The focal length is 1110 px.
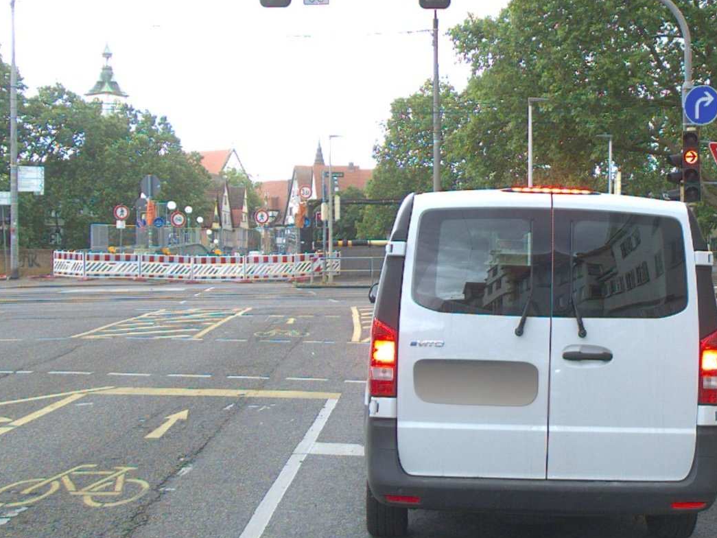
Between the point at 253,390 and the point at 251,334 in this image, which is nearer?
the point at 253,390

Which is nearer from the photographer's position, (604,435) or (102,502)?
(604,435)

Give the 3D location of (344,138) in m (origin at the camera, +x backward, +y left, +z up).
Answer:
(-40.67, 0.50, 4.52)

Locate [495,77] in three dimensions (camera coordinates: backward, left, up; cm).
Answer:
(-4355, -542, 720)

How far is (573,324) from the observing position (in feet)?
17.6

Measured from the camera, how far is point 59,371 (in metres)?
13.8

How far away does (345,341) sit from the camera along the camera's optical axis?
18410 mm

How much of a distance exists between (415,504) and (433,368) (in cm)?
63

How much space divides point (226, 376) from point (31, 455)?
511 centimetres

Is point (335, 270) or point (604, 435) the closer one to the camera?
point (604, 435)

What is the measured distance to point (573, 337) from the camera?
17.5 ft

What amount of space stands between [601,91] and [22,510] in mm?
37481

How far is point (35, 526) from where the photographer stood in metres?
6.60

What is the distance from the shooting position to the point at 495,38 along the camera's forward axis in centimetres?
4465

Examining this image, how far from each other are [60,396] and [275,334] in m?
7.72

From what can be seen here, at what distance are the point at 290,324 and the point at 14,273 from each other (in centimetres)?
2854

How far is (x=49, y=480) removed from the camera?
7864mm

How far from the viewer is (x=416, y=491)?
540cm

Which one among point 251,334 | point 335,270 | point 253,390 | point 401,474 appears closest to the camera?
point 401,474

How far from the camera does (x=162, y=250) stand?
51.4 metres

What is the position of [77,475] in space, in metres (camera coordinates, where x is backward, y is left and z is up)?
(-7.95, 1.93, -1.36)

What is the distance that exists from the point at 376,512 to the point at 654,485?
1.36 metres

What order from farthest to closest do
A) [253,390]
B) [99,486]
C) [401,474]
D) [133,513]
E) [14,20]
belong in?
[14,20] > [253,390] > [99,486] > [133,513] > [401,474]
